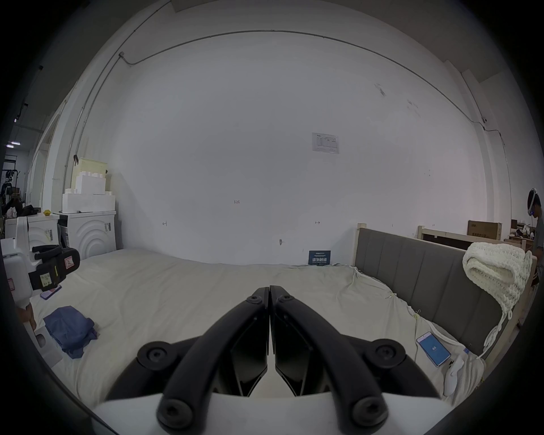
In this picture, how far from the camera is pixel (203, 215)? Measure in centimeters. about 117.6 cm
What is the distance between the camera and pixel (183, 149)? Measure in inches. about 45.1 in
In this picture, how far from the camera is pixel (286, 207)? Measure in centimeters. about 118.0 cm
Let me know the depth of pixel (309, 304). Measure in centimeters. about 62.9 cm
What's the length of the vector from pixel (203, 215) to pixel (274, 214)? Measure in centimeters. about 55.7 cm
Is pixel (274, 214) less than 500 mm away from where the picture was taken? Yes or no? no
